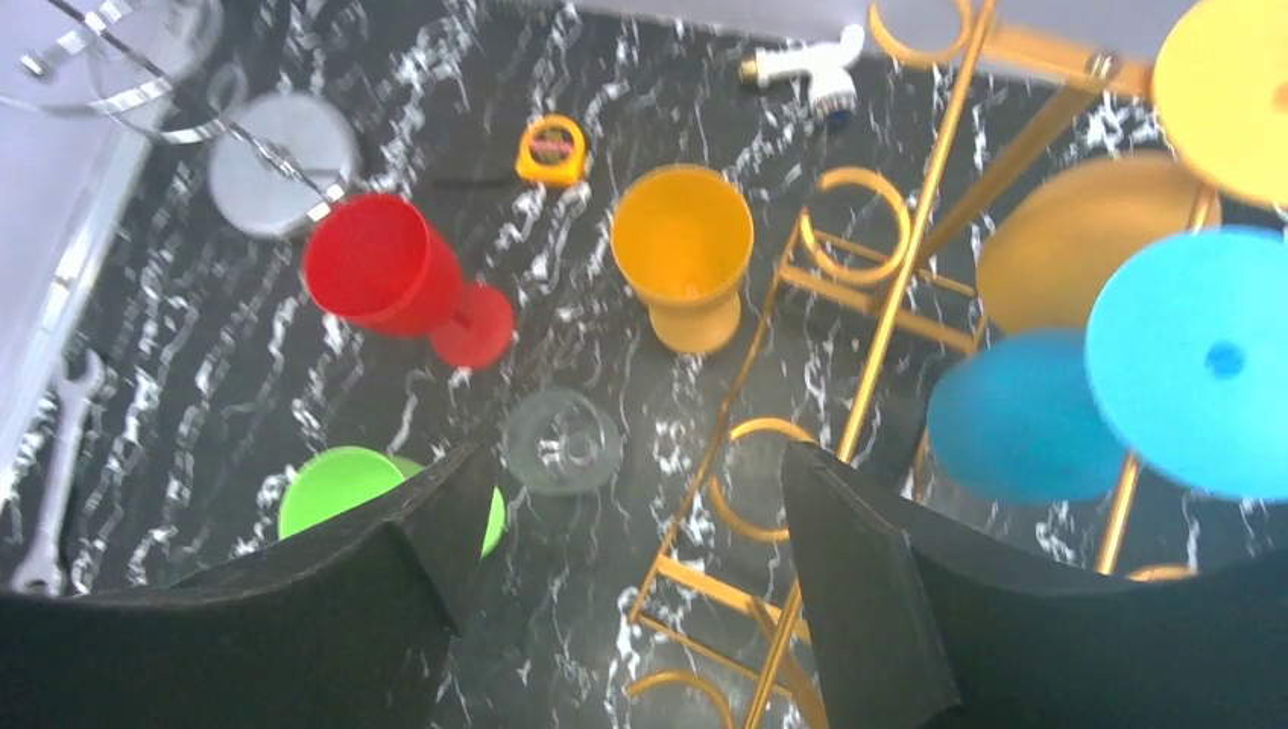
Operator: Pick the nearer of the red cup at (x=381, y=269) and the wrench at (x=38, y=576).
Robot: the red cup
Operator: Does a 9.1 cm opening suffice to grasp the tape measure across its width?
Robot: yes
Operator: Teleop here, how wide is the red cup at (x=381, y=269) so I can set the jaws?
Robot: 7.2 cm
